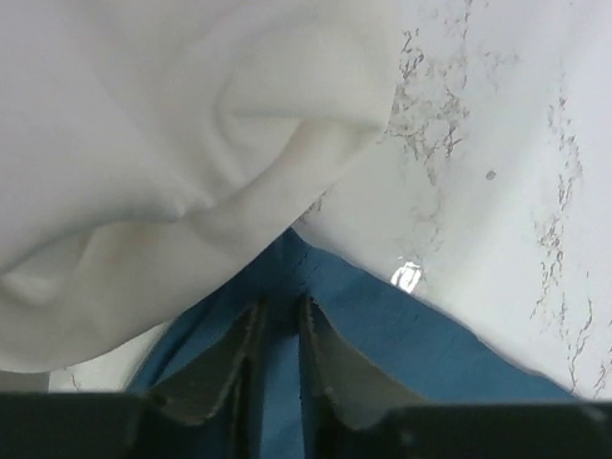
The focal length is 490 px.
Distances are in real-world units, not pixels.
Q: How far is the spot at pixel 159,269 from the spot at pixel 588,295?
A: 17.8 centimeters
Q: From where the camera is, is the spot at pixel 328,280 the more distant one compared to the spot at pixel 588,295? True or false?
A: false
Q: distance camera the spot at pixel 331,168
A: 11.8 centimeters
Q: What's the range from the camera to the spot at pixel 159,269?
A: 10.3 centimeters
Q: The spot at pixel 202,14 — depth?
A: 8.5 centimeters
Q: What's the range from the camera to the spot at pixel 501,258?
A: 18.1 centimeters
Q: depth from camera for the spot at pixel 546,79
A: 16.4 centimeters
